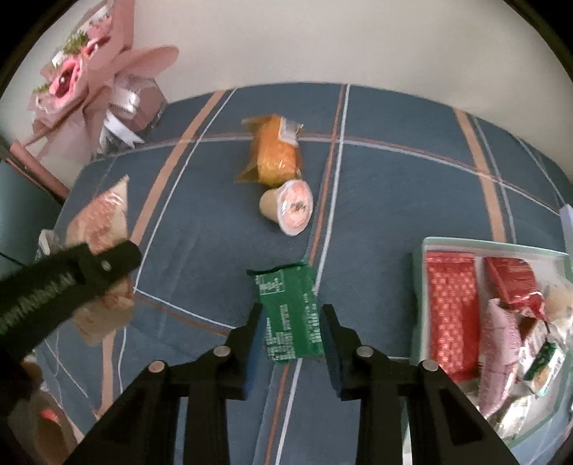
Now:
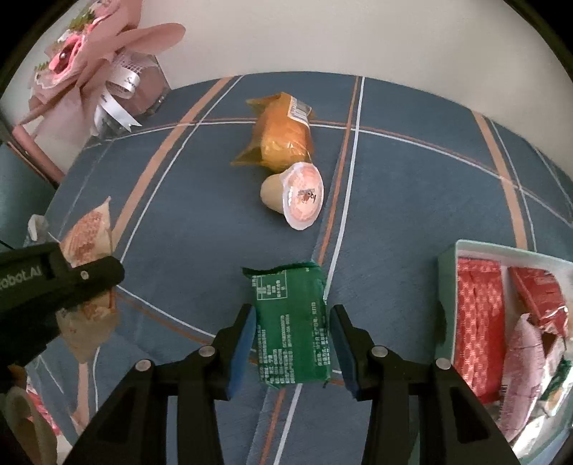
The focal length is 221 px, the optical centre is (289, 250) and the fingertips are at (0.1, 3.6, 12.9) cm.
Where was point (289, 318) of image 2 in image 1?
[287, 307]
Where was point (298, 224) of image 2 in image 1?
[292, 230]
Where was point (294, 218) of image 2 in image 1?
[288, 226]
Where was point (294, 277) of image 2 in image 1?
[289, 274]
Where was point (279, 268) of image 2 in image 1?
[277, 268]
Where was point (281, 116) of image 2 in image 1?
[273, 138]
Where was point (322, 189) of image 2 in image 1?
[311, 199]
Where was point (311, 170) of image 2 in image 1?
[300, 186]
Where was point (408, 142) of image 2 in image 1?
[388, 149]
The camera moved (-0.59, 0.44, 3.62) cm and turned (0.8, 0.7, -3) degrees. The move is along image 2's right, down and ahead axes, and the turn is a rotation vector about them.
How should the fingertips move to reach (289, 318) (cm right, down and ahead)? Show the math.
In image 1: (287, 307)
Lens distortion: small
Without the rotation = (287, 307) rotated by (-0.8, -0.7, 3) degrees = (281, 310)
Disparity in x = 281 - 289 = -8 px, too small to triangulate
Depth by eye ≈ 12.7 cm
Right of the camera ≈ 0.0 cm
Down from the camera ≈ 4.1 cm
From the fingertips = (right, down, depth) - fingertips = (0.0, 4.1, 12.7) - (0.1, 3.6, 12.9) = (-0.1, 0.5, -0.2) cm
Would closing now pinch that exact spot? yes
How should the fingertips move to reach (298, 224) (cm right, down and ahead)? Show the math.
In image 1: (292, 230)
Lens distortion: small
Without the rotation = (292, 230) rotated by (-0.8, -0.7, 3) degrees = (290, 233)
Disparity in y = 233 - 224 = 9 px, too small to triangulate
Depth by eye ≈ 16.5 cm
Right of the camera = (x - centre x) * depth / focal length = (298 - 289) * 16.5 / 221 = 0.7 cm
Down from the camera = (y - centre y) * depth / focal length = (224 - 250) * 16.5 / 221 = -1.9 cm
From the fingertips = (right, down, depth) - fingertips = (0.7, -1.9, 16.5) - (0.1, 3.6, 12.9) = (0.6, -5.5, 3.6) cm
Would closing now pinch that exact spot? no
